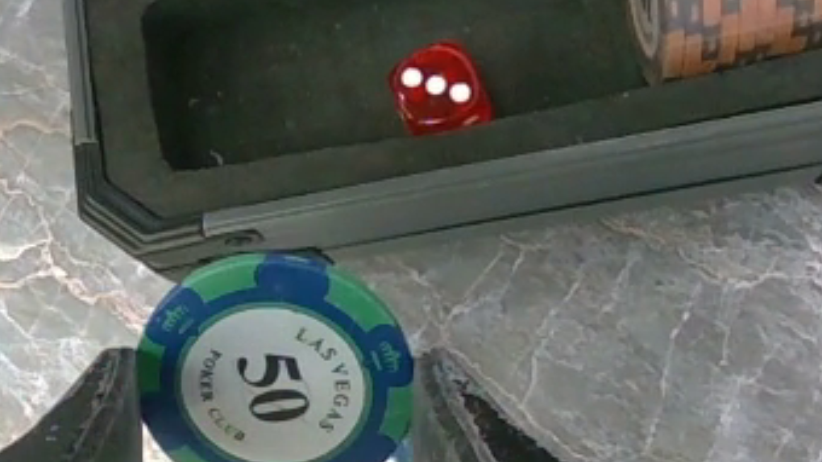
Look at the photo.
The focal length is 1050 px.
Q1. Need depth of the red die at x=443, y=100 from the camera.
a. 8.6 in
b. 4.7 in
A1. a

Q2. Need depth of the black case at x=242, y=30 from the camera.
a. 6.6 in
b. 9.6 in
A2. b

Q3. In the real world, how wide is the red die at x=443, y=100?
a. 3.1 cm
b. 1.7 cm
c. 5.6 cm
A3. b

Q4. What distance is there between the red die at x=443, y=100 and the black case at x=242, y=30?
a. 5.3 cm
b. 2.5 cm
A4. a

